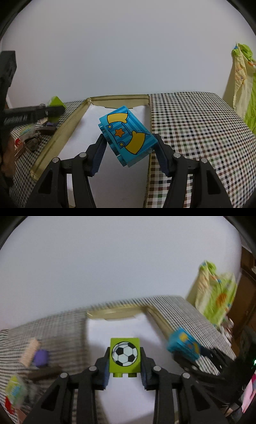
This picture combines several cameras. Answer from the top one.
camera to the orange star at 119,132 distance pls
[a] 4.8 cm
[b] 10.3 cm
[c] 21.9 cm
b
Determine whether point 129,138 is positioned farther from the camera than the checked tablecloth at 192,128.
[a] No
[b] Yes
a
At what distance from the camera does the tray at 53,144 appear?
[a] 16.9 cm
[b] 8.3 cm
a
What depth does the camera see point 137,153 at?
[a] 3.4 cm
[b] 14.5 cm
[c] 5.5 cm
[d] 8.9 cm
d
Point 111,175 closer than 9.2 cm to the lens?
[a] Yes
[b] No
b
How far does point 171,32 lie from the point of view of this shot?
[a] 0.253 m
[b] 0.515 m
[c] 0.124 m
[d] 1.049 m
a
